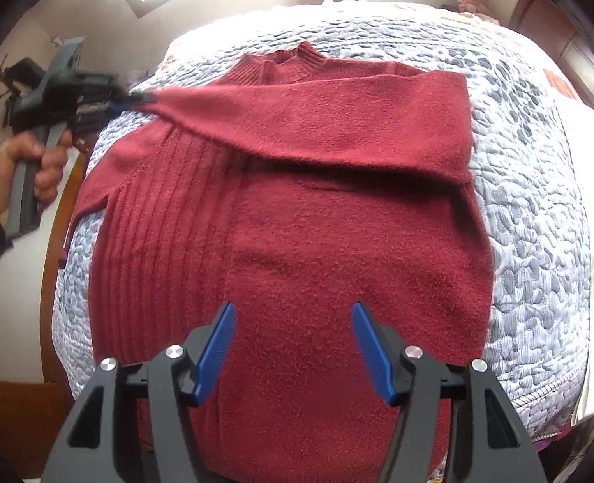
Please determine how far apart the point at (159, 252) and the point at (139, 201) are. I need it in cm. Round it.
9 centimetres.
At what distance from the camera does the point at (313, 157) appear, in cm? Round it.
22 centimetres.
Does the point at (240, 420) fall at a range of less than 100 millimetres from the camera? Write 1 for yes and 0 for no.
0
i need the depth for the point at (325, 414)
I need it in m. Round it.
0.17 metres.
